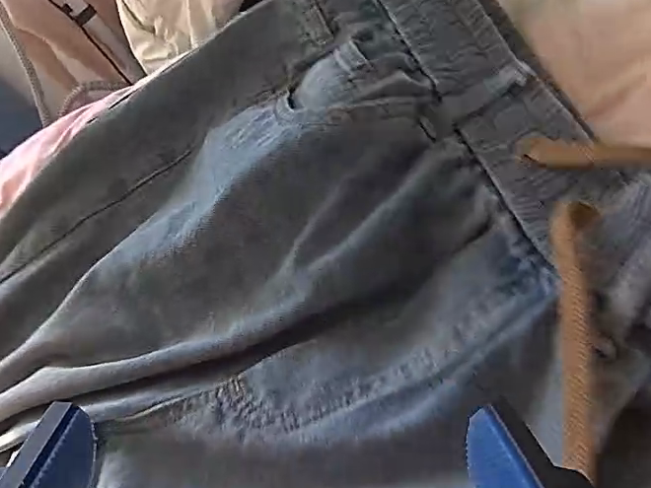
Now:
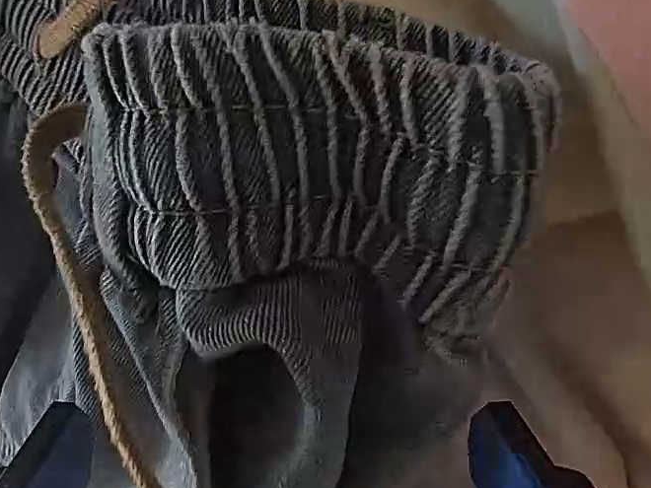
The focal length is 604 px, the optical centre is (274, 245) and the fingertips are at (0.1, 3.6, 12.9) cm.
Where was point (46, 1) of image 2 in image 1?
[546, 124]
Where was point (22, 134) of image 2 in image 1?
[464, 190]
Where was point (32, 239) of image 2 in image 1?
[404, 264]
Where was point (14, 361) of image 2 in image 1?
[306, 341]
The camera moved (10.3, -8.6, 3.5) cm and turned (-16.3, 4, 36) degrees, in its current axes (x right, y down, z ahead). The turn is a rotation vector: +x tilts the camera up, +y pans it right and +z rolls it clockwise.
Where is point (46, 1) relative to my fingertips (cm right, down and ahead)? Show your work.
Match in image 1: (546, 124)
Lens distortion: too large to triangulate
Depth by eye ≈ 17.5 cm
Right of the camera ≈ -7.4 cm
Down from the camera ≈ -8.0 cm
From the fingertips = (right, down, depth) − fingertips = (-7.4, -8.0, 17.5) − (0.1, 3.6, 12.9) = (-7.5, -11.6, 4.6) cm
Between the fingers? no
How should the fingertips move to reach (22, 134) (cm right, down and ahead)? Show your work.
Match in image 1: (464, 190)
Lens distortion: too large to triangulate
Depth by eye ≈ 19.3 cm
Right of the camera ≈ -8.7 cm
Down from the camera ≈ -3.8 cm
From the fingertips = (right, down, depth) − fingertips = (-8.7, -3.8, 19.3) − (0.1, 3.6, 12.9) = (-8.8, -7.4, 6.4) cm
Between the fingers? no
